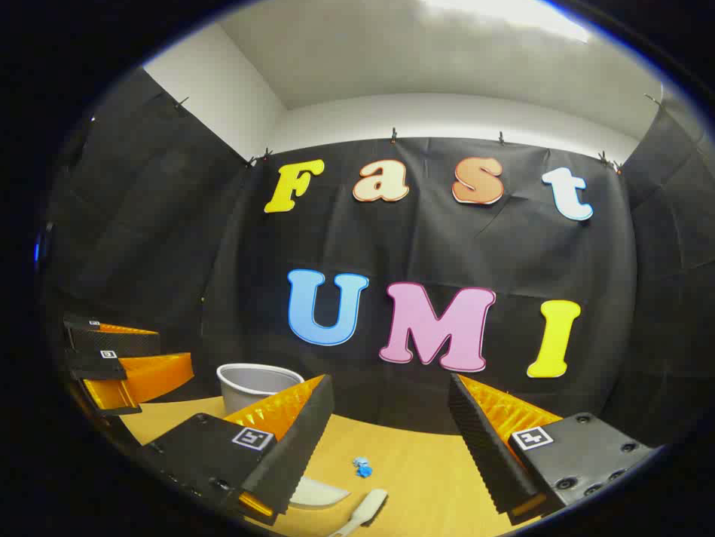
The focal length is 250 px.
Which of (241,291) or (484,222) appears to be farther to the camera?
(241,291)

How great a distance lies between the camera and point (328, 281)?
2.813ft

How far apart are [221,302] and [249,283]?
0.190 m

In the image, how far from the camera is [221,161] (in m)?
1.178

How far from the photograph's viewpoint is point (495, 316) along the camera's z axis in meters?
0.622

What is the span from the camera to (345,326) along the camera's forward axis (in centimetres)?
79.1

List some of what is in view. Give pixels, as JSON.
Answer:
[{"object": "desktop", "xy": [421, 464]}, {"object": "small broom", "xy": [363, 511]}]

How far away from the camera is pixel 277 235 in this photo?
1.023m

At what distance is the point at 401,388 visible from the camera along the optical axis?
0.668 m

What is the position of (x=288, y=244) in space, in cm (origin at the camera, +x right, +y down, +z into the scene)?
(-29.0, -11.3, 98.2)

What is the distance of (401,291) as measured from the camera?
75.1 centimetres

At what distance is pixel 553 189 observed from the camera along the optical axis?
0.640 meters

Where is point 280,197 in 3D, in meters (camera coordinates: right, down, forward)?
(-0.384, -0.390, 1.099)

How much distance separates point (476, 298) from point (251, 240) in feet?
3.324

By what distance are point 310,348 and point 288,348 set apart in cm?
10.0

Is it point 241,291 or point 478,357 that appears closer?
point 478,357

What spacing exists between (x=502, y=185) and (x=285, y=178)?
39.96 inches
